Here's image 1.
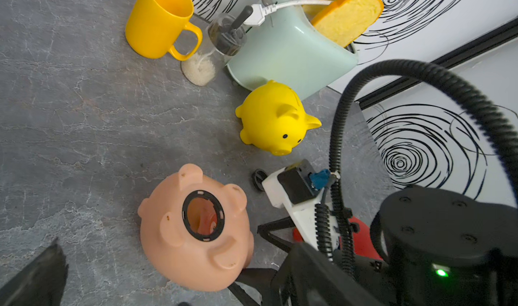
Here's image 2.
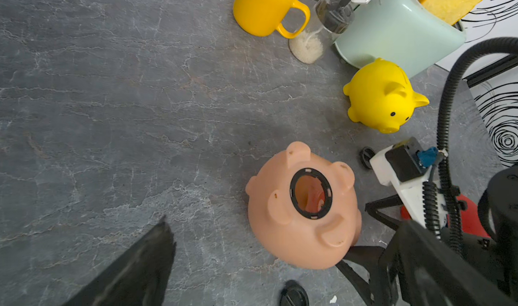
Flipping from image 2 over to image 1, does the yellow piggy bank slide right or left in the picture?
left
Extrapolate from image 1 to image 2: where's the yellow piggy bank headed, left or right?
right
